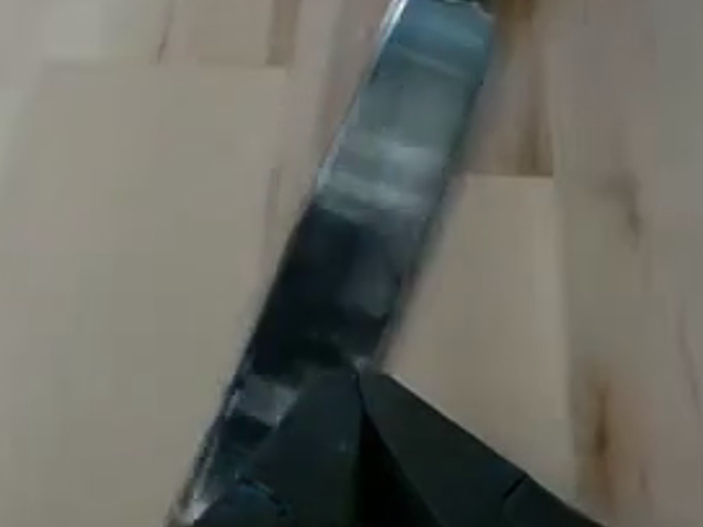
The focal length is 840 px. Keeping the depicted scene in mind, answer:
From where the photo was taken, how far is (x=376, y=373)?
0.348 feet

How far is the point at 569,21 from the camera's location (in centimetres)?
14.8

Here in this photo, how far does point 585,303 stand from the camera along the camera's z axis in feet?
0.391

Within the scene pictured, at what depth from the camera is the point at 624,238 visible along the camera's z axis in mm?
125

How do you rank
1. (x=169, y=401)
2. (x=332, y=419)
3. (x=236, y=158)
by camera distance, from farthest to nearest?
(x=236, y=158), (x=169, y=401), (x=332, y=419)

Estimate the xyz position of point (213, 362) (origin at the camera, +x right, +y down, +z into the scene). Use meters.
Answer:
(-0.019, 0.014, 0.113)

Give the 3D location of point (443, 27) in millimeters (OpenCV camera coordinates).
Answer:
(15, -41, 146)

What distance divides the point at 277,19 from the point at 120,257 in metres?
0.054

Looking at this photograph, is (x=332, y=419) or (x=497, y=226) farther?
(x=497, y=226)

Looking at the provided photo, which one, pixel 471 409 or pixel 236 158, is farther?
pixel 236 158

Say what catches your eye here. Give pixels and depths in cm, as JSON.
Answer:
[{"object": "shiny blade", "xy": [381, 184], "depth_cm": 12.9}]

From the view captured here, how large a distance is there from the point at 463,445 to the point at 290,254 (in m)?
0.048

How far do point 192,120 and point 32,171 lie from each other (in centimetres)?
2.7

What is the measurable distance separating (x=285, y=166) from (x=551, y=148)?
0.041m

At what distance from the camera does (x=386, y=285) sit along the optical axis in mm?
120

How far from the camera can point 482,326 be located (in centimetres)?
11.7

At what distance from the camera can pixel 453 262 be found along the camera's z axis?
0.402 ft

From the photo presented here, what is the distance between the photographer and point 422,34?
145mm
